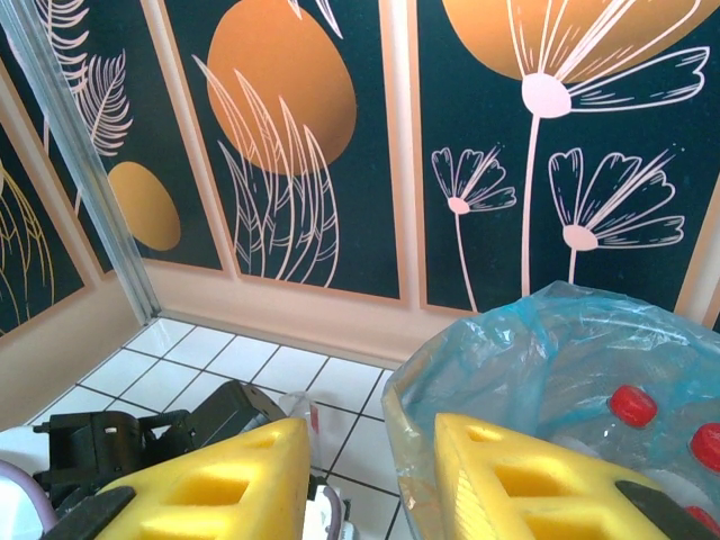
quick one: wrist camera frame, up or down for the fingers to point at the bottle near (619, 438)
Down
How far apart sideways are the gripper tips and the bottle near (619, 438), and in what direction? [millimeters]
207 mm to the right
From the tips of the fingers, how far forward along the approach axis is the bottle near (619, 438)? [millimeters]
192 mm
